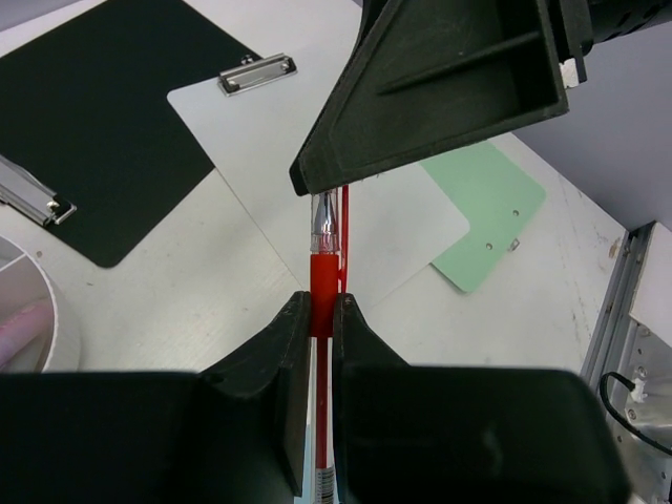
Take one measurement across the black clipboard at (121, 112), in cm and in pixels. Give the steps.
Physical span ≈ 21.7 cm
Opposite edges: (44, 35), (194, 185)
Span in the image = √((194 − 44)² + (185 − 35)²) = 212 px
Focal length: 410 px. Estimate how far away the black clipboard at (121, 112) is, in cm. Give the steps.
Distance from the camera = focal length × physical span / span in the image = 410 × 21.7 / 212 = 42.0 cm
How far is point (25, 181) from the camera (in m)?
0.347
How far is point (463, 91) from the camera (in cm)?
12.5
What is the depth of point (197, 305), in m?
0.358
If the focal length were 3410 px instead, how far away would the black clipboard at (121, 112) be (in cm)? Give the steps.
Distance from the camera = focal length × physical span / span in the image = 3410 × 21.7 / 212 = 349.0 cm
